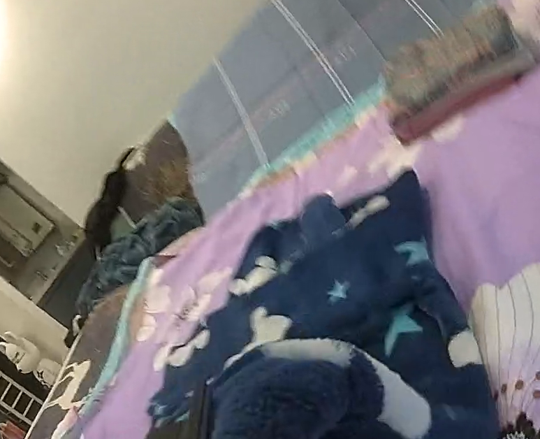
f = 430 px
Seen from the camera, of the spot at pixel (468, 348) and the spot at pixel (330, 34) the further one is the spot at pixel (330, 34).
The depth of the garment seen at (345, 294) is 0.38m.
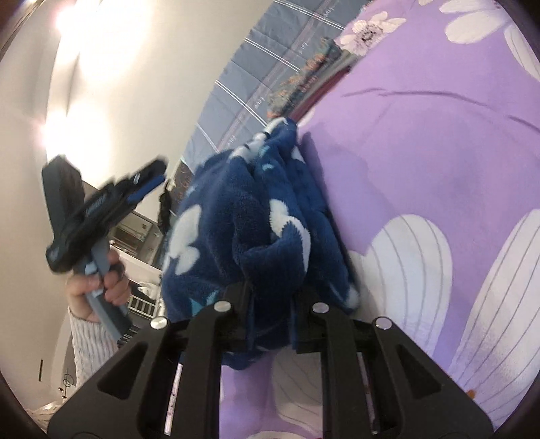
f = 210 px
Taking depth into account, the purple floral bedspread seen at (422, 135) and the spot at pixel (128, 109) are 1.83m apart.
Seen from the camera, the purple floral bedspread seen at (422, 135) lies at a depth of 0.10m.
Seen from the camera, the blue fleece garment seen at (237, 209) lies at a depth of 0.12m.
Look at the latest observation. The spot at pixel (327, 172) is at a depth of 0.19m.
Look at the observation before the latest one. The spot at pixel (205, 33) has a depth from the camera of 1.46m.
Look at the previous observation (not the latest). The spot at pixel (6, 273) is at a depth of 3.42m.
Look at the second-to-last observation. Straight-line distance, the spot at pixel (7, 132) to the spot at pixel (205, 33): 1.24m.
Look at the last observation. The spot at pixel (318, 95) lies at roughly 0.32m from the camera.
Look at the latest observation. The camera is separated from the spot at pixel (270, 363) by 0.15m.
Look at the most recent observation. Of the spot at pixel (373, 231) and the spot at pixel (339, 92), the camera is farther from the spot at pixel (339, 92).
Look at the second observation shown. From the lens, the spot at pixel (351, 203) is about 0.15m away.
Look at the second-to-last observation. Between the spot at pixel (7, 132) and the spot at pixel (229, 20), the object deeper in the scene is the spot at pixel (7, 132).
